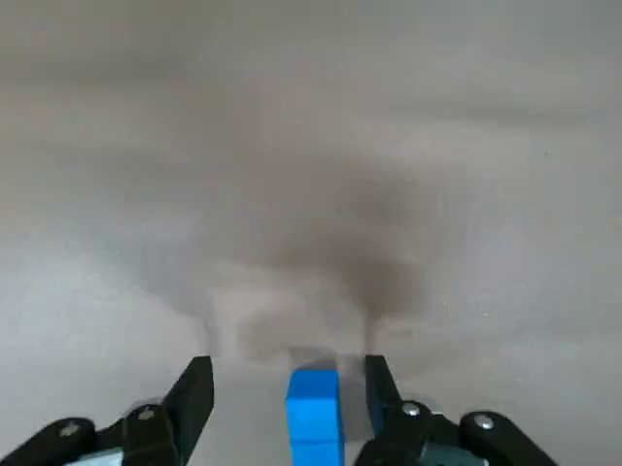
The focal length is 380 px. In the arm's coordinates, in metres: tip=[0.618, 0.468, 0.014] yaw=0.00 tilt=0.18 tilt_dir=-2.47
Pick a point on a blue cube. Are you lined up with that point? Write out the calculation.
Blue cube: pixel (314, 402)
Where the gripper would land: (291, 366)
Gap right in the image: about 0.012 m
Gap up in the image: about -0.003 m
Image right, in the arm's axes = (cos(yaw), sin(yaw)) = (cos(0.00), sin(0.00)) = (1.000, 0.000)
Image up, in the arm's axes = (-sin(yaw), cos(yaw)) = (0.000, 1.000)
Move = gap right * image right + gap up * image up = 0.012 * (1.000, 0.000) + (-0.003) * (0.000, 1.000) = (0.012, -0.003) m
New position = tip + move = (0.618, 0.468) + (0.012, -0.003) = (0.630, 0.465) m
Distance to move = sqrt(0.012^2 + (-0.003)^2) = 0.012 m
Lined up (within 0.02 m)? 0.012 < 0.02, so yes
